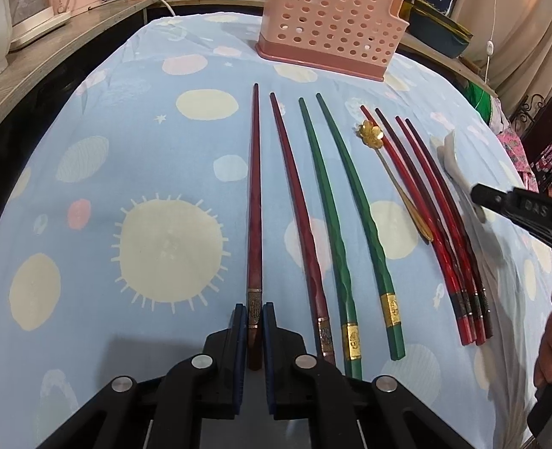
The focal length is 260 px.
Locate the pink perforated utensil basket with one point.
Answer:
(332, 21)

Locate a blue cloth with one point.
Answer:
(125, 157)

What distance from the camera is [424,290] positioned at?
15.3 centimetres

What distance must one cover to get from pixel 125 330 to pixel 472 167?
0.375 meters

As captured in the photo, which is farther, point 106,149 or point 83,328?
point 106,149

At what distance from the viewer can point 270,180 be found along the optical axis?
0.566 feet

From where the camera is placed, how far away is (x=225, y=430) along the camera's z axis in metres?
0.093

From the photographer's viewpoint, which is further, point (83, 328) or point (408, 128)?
point (408, 128)

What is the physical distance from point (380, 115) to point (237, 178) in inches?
7.19

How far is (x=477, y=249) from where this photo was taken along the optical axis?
186 millimetres

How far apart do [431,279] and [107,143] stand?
0.849 feet

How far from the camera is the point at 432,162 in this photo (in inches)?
8.99

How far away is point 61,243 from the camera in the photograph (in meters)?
0.120

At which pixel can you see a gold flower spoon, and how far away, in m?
(371, 132), 0.214 m

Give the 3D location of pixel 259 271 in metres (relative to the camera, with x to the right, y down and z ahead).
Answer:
(-0.009, 0.025, 0.138)

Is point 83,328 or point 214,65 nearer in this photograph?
point 83,328

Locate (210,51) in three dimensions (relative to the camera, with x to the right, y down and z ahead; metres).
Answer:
(-0.074, -0.214, 0.264)

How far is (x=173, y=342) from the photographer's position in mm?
110

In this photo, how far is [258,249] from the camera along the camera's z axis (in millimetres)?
145

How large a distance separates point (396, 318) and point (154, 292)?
136 mm
